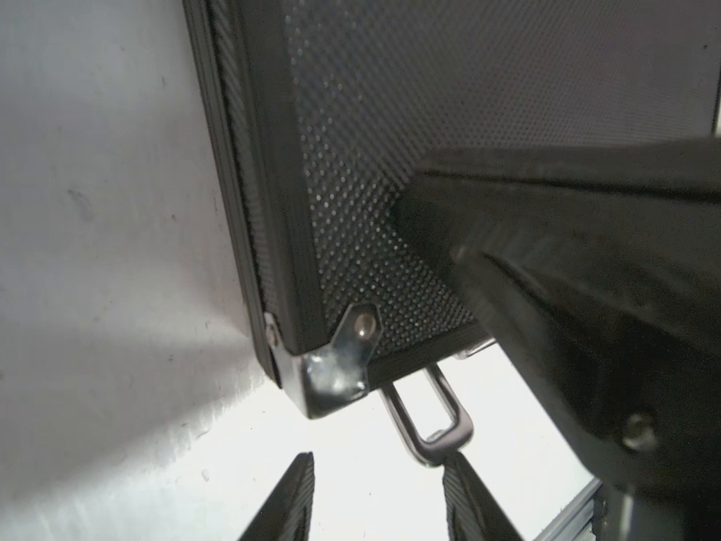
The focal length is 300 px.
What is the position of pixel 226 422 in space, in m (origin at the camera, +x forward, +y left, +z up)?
(0.116, 0.053, -0.056)

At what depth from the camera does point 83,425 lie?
0.089m

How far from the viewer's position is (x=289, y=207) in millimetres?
74

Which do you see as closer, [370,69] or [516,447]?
[370,69]

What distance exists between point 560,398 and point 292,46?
9.7 centimetres

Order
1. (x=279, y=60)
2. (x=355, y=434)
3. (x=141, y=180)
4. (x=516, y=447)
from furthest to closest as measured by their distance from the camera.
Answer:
(x=516, y=447) → (x=355, y=434) → (x=141, y=180) → (x=279, y=60)

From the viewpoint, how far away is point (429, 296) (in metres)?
0.098

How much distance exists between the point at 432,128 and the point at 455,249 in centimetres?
4.0

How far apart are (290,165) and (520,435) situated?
0.278m

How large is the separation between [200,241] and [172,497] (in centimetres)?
9.1

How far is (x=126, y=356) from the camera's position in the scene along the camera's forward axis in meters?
0.094

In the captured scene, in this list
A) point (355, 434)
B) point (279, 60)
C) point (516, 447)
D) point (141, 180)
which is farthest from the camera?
point (516, 447)

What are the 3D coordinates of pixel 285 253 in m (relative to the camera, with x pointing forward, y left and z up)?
(0.076, 0.019, 0.004)

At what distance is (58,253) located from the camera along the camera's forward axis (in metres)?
0.081

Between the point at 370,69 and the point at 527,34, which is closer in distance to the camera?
the point at 370,69

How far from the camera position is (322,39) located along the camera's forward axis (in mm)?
73

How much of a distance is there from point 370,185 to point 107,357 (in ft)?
0.312

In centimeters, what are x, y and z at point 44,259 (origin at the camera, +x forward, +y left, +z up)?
(7.9, 8.8, 0.3)

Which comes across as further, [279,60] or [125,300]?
[125,300]

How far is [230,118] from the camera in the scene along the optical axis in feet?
0.244

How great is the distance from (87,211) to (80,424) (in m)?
0.061

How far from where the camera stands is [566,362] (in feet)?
0.222

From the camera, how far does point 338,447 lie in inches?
5.87
